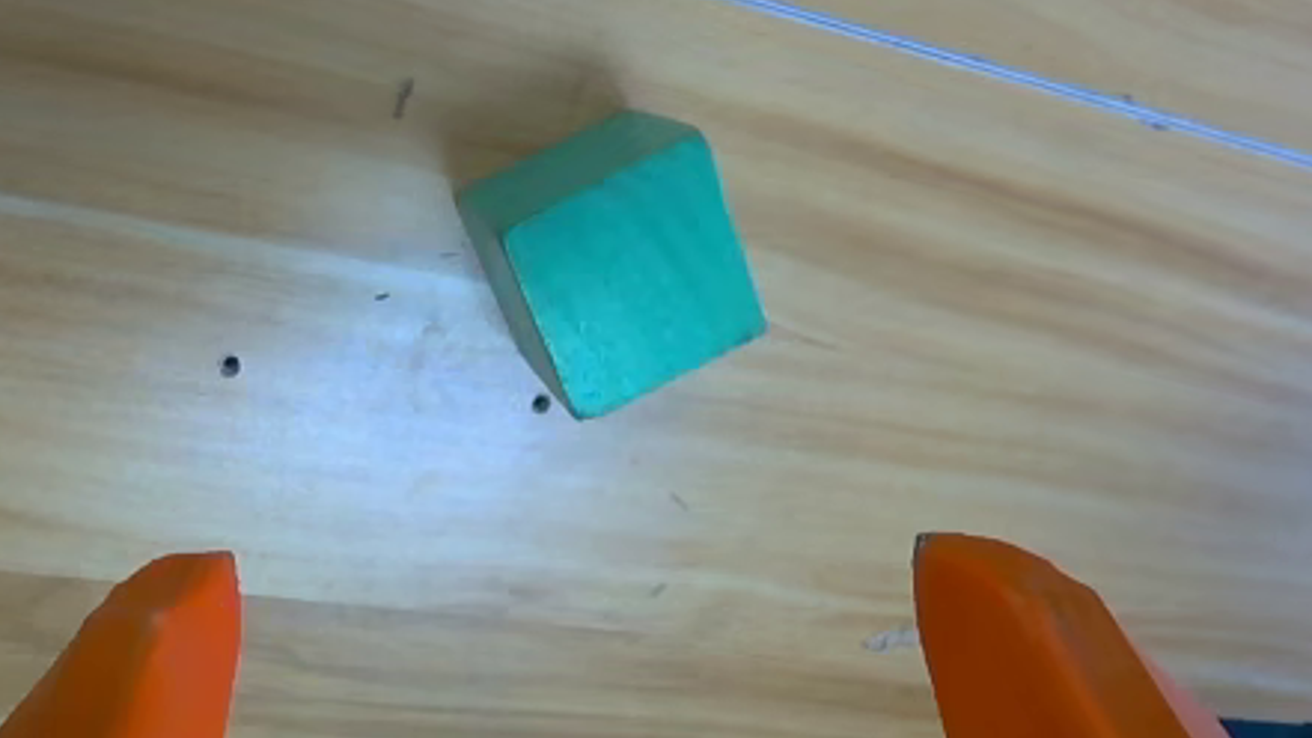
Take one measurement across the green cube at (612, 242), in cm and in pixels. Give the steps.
Actual span: about 5.2 cm
Edge pixels: (563, 140), (676, 376)
Span in the image = sqrt((676 - 563)^2 + (376 - 140)^2) = 262 px
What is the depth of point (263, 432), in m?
0.25
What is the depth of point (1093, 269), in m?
0.28
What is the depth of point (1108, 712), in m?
0.10
